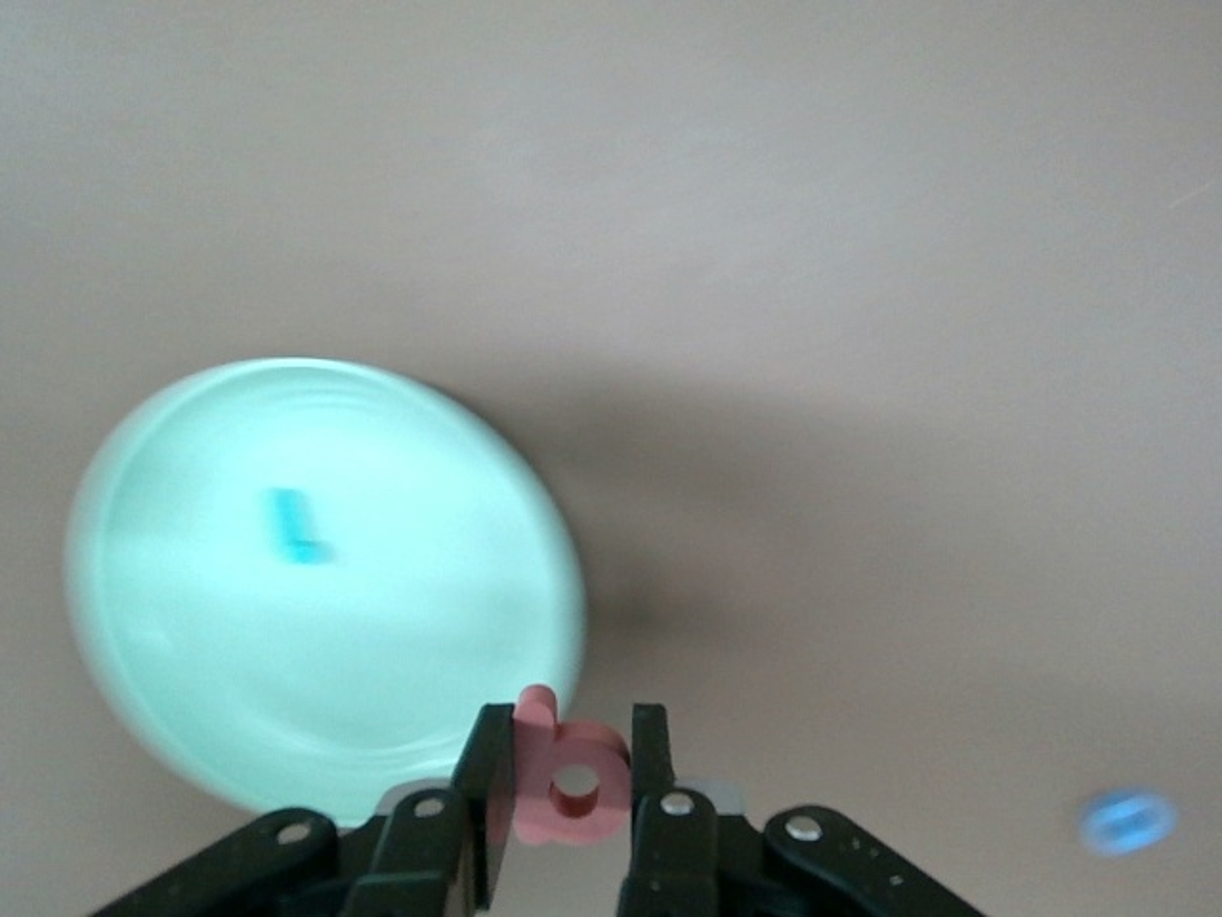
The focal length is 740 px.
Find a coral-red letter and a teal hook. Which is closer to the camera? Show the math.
Coral-red letter: at (571, 780), depth ≈ 15.9 cm
Teal hook: at (291, 526), depth ≈ 30.2 cm
Depths: 15.9 < 30.2
Closer to the camera: coral-red letter
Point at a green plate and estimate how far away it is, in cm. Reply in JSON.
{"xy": [193, 631], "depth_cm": 31.4}
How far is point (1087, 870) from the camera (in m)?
0.323
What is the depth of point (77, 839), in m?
0.355
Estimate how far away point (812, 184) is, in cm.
26.8
